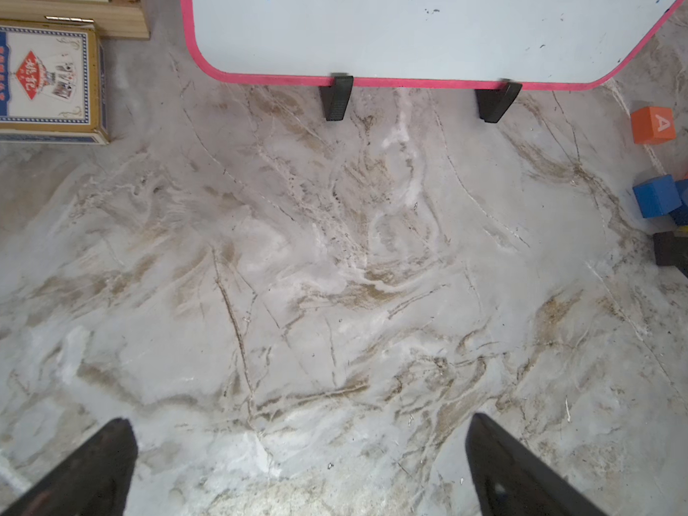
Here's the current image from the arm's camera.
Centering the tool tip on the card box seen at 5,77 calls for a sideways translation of 161 mm to the left.
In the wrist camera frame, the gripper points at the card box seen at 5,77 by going up.
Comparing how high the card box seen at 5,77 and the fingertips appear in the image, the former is higher.
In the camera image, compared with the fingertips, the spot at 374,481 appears lower.
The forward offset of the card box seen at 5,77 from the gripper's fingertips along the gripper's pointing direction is 138 mm.
